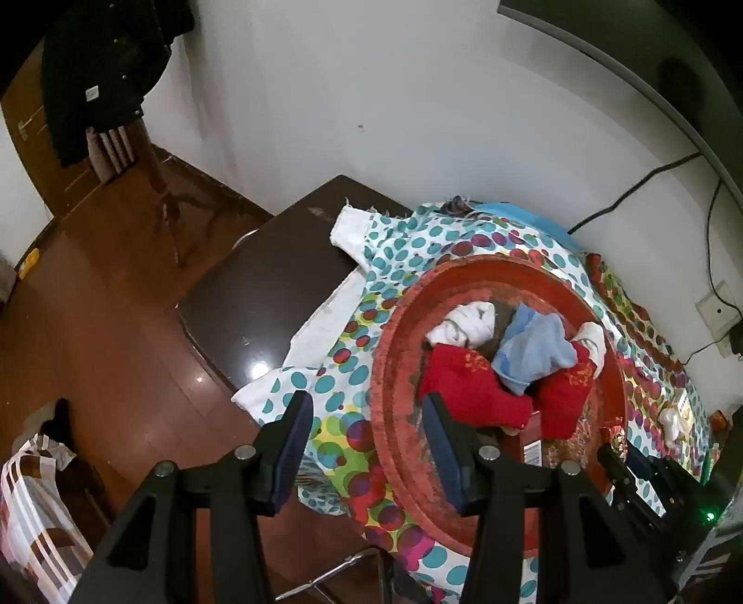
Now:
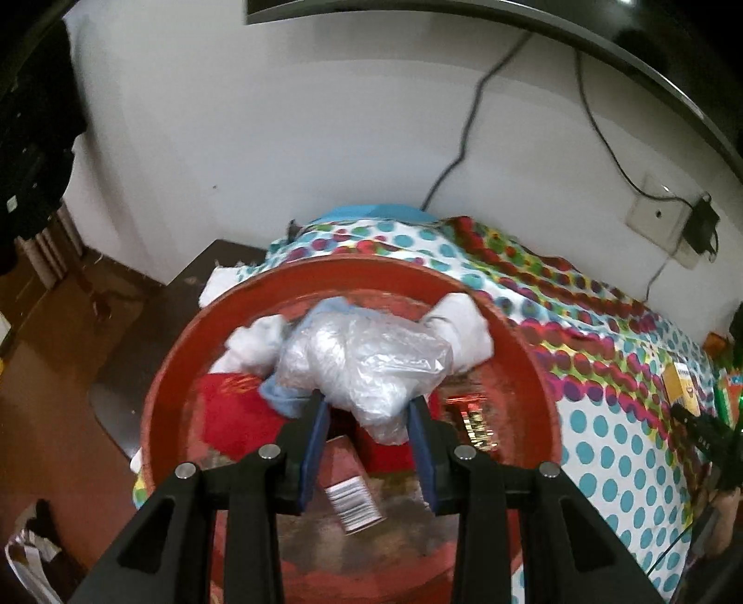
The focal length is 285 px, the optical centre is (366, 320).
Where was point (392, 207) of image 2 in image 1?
[549, 223]
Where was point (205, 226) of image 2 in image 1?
[329, 159]
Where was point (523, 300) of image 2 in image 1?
[620, 337]
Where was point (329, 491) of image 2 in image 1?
[524, 449]
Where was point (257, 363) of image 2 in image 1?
[478, 342]
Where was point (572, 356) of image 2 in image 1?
[634, 387]
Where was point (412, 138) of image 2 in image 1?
[584, 176]
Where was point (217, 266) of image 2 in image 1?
[347, 204]
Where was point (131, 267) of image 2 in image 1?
[207, 174]
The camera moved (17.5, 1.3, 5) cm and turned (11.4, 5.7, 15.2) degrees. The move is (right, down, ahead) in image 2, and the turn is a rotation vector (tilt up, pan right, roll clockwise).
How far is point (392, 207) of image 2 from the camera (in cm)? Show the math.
In image 1: (549, 223)
Lens distortion: too large to triangulate
Estimated depth ≈ 36.0 cm
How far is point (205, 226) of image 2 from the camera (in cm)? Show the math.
In image 1: (329, 159)
Lens distortion: too large to triangulate
Estimated depth ≈ 61.9 cm
